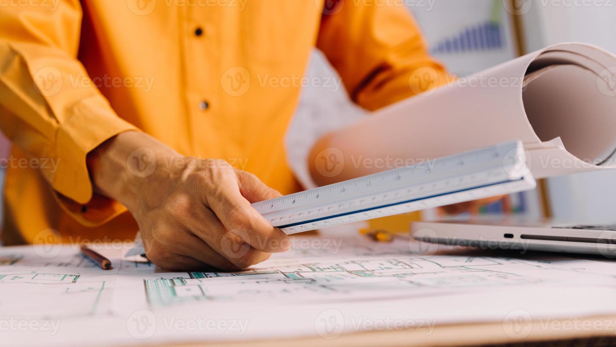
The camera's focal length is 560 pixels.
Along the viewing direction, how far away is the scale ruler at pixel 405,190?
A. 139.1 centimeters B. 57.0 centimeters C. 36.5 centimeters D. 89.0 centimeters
C
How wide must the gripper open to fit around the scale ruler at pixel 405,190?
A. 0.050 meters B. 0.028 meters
B
